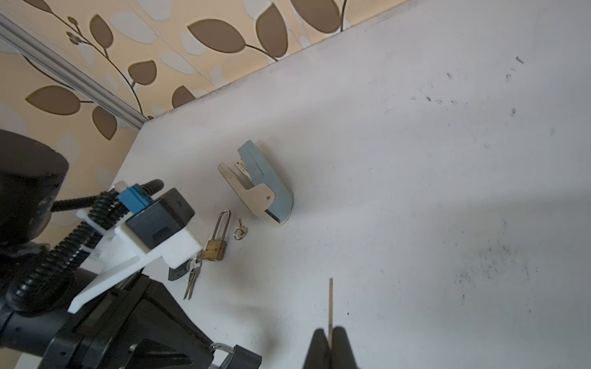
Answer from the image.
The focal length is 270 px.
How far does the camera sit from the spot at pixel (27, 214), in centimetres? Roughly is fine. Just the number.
20
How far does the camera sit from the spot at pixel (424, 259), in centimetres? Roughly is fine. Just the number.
23
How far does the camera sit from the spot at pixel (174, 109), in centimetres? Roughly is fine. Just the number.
77
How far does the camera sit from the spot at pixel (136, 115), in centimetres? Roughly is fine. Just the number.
88
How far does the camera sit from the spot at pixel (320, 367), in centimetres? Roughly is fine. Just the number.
7
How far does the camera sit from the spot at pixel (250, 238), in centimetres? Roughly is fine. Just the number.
37
